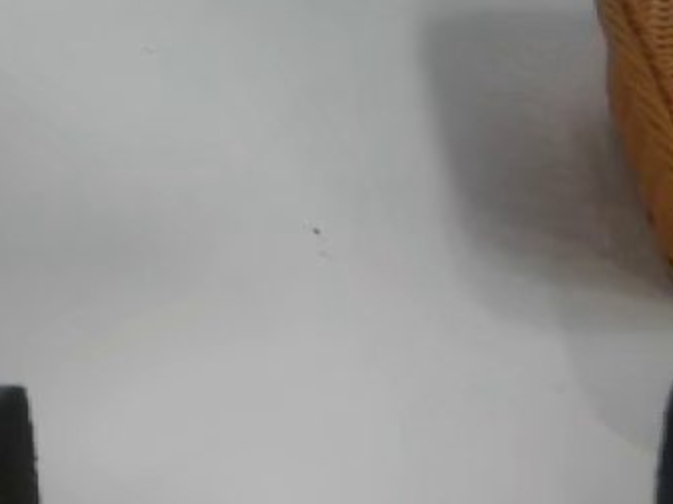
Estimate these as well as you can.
**Question:** Tell me how far into the scene the point at [273, 209] sits, measured from the camera.
**Answer:** Approximately 45.7 cm.

**Question:** Please tell me the depth of the point at [549, 231] as seen from the camera.
**Answer:** Somewhere near 46.0 cm.

**Question:** What depth does the camera see the point at [161, 159] at?
**Answer:** It's 47.0 cm away.

**Question:** In this picture, how far from the camera is the point at [369, 155]?
**Answer:** Looks like 48.1 cm.

**Question:** Give me the depth of the point at [361, 349].
**Answer:** Looks like 41.4 cm.

**Question:** Is the point at [119, 335] more distant from the camera than 93 cm? Return a boolean.
**Answer:** false

